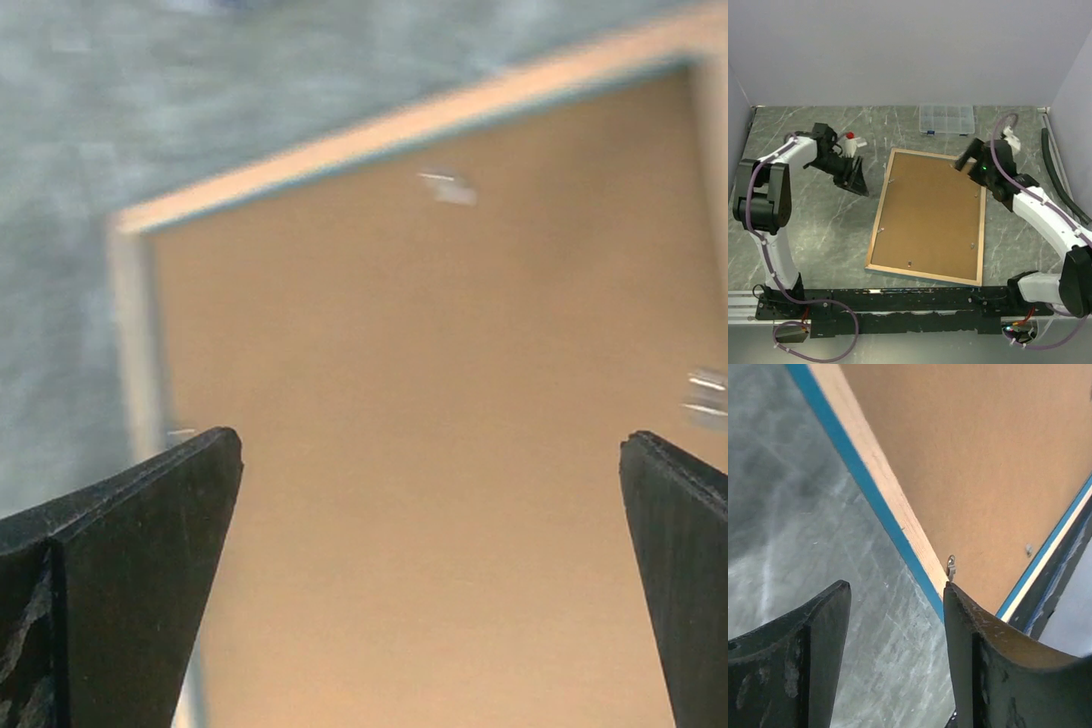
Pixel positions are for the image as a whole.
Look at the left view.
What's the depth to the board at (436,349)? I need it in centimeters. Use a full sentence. From the viewpoint of this photo, the board at (436,349) is 30.3 cm away.
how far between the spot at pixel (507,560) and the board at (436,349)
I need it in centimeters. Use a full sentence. Measured point to point, the spot at pixel (507,560) and the board at (436,349) are 10.0 cm apart.
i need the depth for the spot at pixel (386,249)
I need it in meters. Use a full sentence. Seen from the camera, the spot at pixel (386,249) lies at a depth of 0.317 m.
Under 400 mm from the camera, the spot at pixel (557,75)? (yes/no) yes
